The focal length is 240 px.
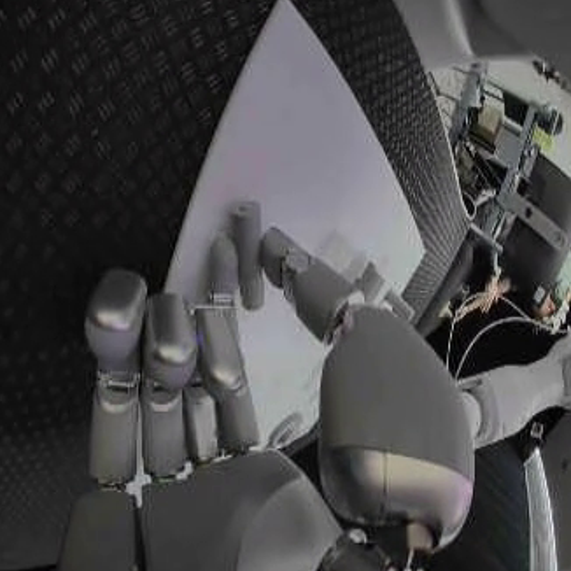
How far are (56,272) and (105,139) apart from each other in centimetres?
5.3

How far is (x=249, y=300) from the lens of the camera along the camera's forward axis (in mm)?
136

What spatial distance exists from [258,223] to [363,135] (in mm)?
98

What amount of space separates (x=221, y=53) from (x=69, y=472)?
0.840 ft

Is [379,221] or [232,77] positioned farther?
[379,221]

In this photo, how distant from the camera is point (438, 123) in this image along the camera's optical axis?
8.75 inches

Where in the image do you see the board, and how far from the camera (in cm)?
(310, 158), 13.5 cm

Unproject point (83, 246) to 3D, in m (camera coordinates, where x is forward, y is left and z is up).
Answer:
(0.080, 0.088, 0.016)

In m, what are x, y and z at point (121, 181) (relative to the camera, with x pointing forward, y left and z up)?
(0.081, 0.067, 0.037)

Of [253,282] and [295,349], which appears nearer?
[253,282]

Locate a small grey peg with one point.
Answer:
(246, 242)

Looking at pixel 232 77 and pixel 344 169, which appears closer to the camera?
pixel 232 77

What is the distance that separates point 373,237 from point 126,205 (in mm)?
209

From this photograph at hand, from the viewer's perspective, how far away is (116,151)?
75 mm

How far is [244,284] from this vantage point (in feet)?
0.43

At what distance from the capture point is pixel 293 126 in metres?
0.12

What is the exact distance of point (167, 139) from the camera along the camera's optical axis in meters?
0.09

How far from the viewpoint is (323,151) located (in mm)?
138

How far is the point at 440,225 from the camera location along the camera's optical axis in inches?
14.85
